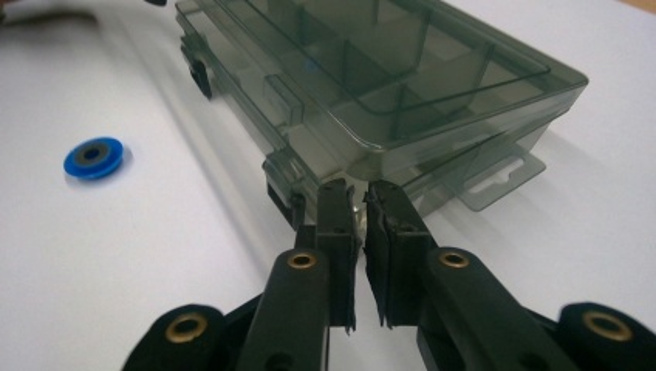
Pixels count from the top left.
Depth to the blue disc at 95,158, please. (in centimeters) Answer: It's roughly 17.4 cm from the lens.
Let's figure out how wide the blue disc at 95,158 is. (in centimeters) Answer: Around 2.8 cm, I'd say.
